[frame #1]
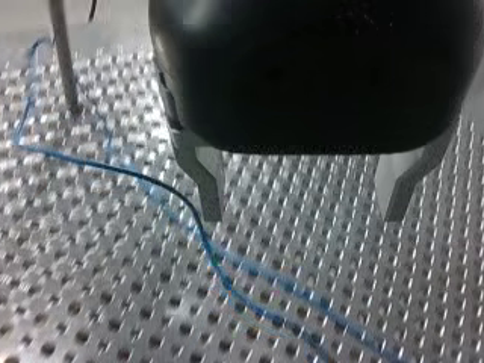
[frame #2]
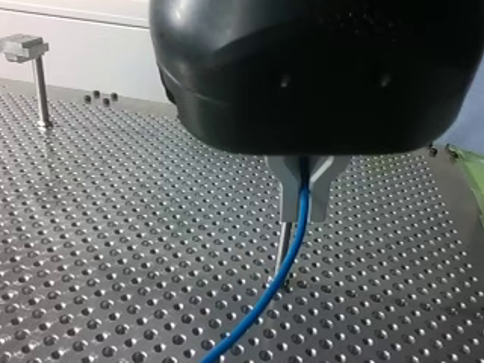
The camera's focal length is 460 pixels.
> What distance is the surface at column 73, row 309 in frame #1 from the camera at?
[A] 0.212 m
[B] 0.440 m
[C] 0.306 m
C
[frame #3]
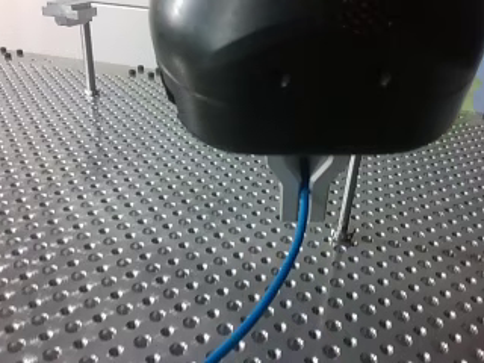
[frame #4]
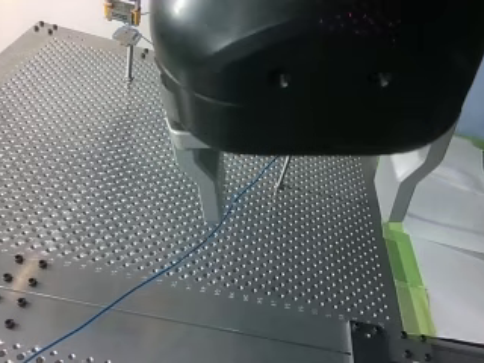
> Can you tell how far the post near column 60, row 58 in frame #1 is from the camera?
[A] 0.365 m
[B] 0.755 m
A
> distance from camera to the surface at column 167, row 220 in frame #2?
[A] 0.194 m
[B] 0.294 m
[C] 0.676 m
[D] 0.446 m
D
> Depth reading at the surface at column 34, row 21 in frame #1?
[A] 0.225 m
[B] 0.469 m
B
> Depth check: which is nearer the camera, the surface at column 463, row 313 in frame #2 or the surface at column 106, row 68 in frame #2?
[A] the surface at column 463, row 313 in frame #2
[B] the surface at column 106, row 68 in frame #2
A
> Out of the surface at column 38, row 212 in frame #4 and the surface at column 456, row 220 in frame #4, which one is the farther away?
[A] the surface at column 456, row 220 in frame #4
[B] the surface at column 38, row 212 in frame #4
A
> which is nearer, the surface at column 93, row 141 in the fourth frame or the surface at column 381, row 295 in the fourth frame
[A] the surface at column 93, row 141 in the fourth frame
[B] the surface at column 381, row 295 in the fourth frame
B
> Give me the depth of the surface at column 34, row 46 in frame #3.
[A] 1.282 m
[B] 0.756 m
A
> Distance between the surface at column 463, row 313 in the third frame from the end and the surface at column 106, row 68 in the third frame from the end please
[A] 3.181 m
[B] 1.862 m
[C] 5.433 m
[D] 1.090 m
D
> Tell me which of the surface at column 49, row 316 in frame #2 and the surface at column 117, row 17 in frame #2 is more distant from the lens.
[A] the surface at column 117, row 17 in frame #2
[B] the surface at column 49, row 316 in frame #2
A
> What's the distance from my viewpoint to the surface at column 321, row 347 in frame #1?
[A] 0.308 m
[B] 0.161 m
A
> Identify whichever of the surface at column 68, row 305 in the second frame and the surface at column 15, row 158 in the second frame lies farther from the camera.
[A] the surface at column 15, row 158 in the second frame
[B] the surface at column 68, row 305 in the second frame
A
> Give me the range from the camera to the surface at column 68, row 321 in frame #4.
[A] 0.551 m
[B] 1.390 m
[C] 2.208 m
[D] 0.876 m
A
